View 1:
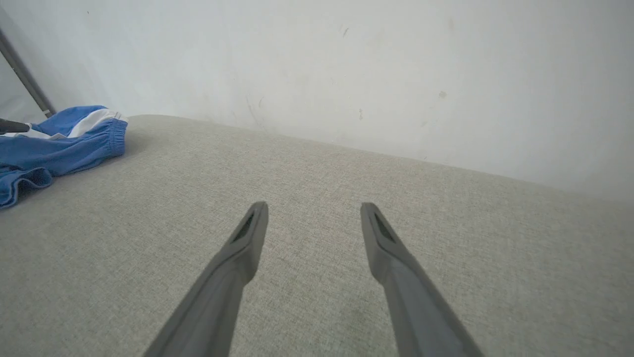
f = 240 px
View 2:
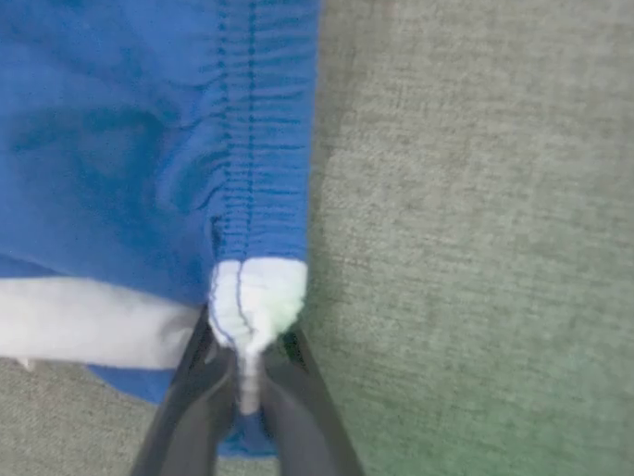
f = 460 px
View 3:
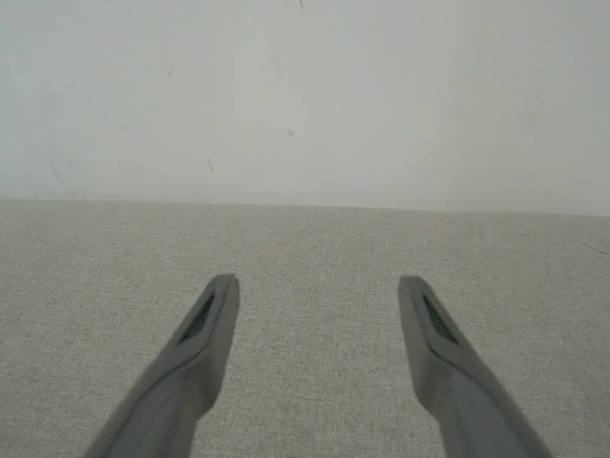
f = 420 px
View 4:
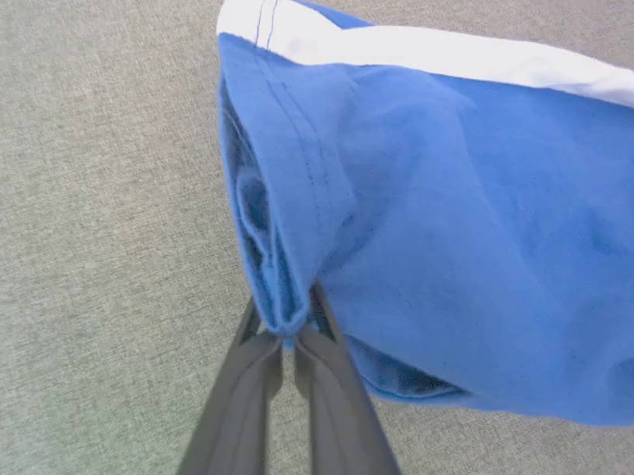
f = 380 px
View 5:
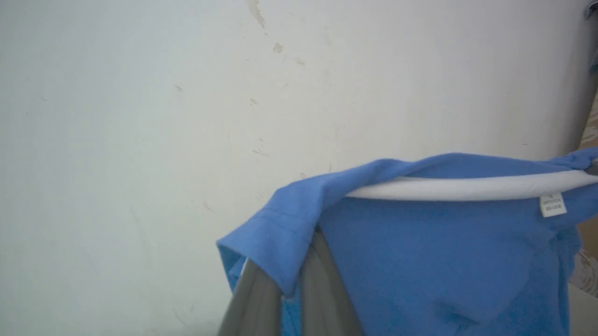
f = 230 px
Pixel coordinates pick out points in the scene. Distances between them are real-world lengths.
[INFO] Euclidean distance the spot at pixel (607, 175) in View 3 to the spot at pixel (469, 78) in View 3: 9 inches
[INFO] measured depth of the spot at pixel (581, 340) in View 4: 6 inches
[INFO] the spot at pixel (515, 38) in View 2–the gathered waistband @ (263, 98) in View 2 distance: 2 inches
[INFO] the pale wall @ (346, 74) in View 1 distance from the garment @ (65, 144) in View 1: 16 inches
